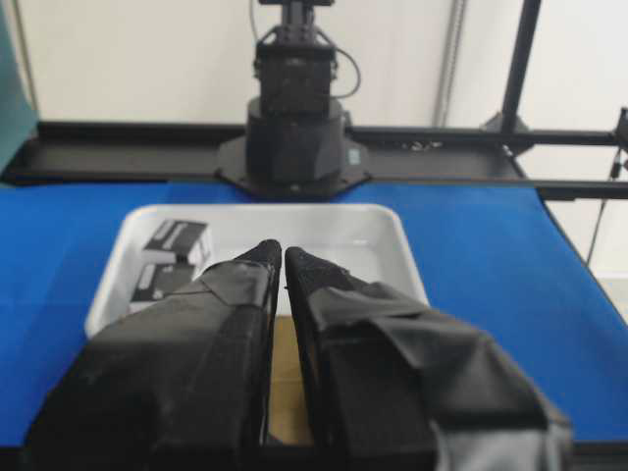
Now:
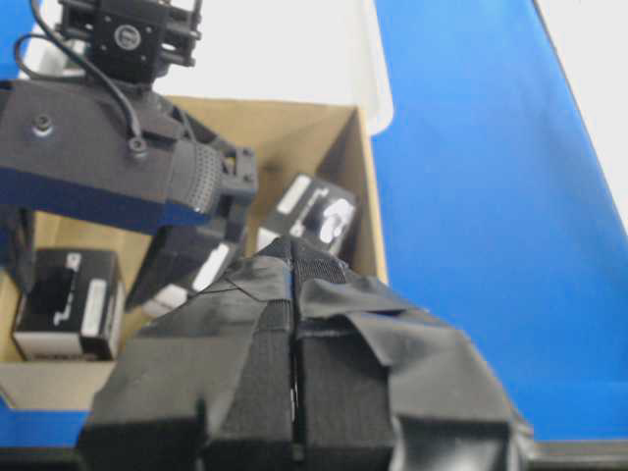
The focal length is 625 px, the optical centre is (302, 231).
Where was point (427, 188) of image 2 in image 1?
hidden
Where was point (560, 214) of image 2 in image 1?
[621, 408]
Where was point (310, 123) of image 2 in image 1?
hidden
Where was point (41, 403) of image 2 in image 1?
out of view
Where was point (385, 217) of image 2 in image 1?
hidden
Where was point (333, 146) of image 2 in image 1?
hidden
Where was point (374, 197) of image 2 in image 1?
hidden
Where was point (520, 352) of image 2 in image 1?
out of view
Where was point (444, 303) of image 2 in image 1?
out of view
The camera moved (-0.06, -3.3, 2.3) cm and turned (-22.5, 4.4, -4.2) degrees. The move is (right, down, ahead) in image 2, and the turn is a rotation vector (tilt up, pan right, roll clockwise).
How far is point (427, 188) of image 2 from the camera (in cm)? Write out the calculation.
Same point in image 1: hidden, so can't triangulate
Estimated depth ≈ 52.7 cm
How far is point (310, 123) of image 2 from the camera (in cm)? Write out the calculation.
Same point in image 1: hidden, so can't triangulate
Estimated depth ≈ 46.6 cm
